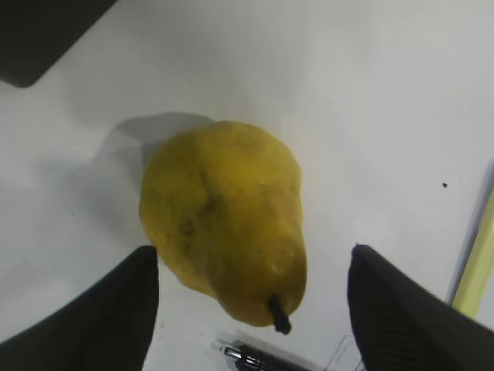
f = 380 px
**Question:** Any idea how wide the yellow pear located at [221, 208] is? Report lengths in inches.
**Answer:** It measures about 2.3 in.

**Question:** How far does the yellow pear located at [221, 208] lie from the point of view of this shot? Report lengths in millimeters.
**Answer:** 121 mm or so.

